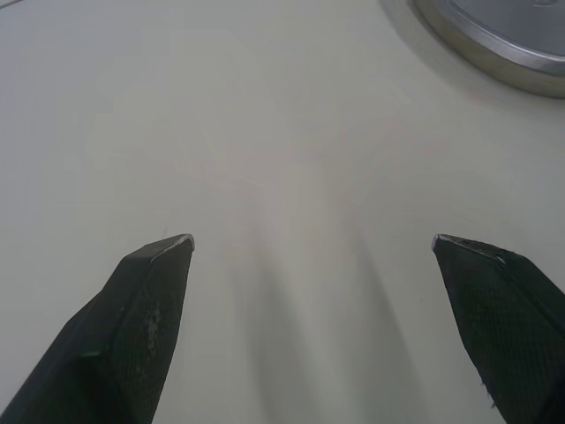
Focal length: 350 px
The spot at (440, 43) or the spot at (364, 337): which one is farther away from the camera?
the spot at (440, 43)
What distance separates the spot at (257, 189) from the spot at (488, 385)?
about 114 mm
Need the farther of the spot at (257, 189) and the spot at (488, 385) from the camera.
the spot at (257, 189)
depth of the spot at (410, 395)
about 116 mm
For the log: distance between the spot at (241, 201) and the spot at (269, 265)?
about 33 mm
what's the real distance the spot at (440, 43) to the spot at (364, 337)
about 154 mm
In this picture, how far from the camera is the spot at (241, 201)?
about 160 mm
